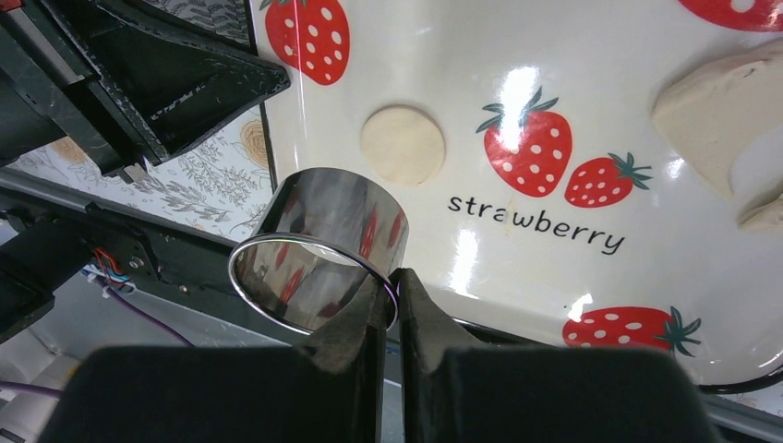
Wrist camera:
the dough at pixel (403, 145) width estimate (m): 0.05
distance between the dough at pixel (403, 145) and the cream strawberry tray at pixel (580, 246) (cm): 13
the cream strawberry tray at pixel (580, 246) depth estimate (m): 0.25
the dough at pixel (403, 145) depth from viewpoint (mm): 243
